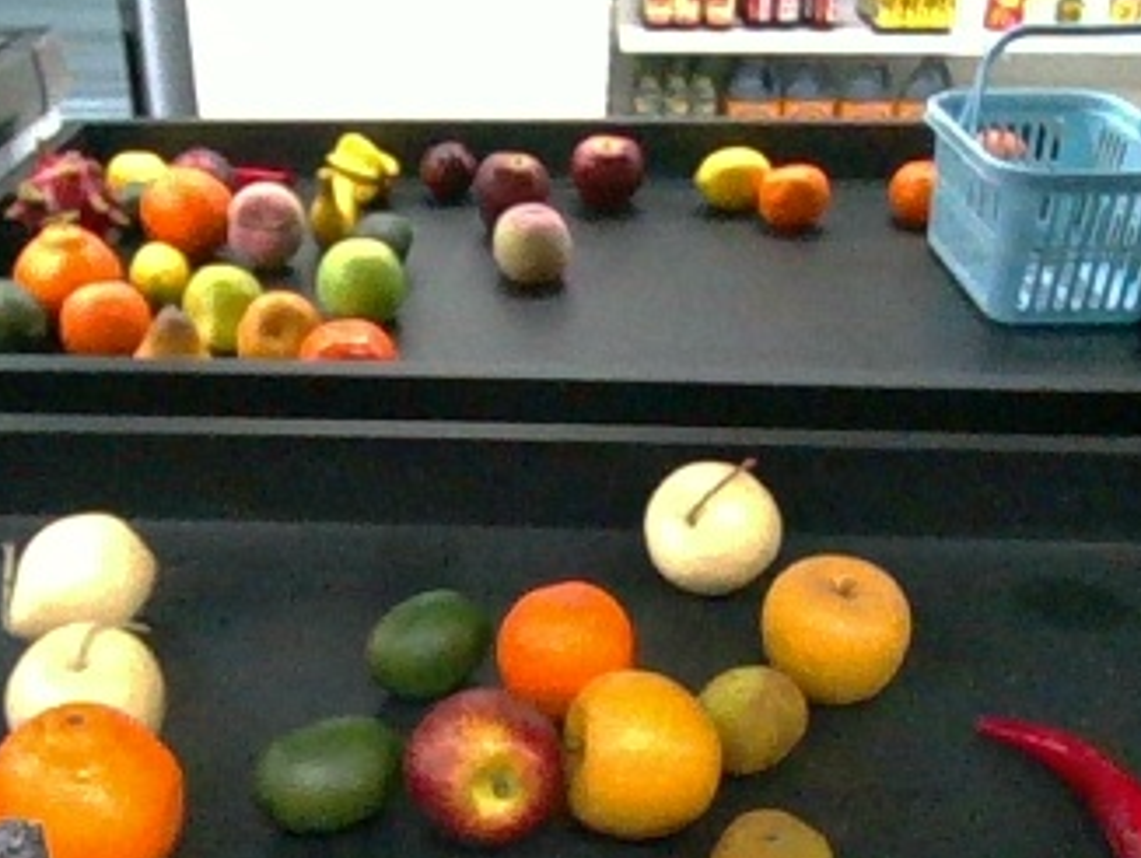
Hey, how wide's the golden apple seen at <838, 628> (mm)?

Roughly 84 millimetres.

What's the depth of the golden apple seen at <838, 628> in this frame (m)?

Roughly 0.785 metres.

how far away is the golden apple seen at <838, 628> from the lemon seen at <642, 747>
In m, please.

Roughly 0.165 metres.

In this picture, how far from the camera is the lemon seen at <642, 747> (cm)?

Roughly 68.7 centimetres.

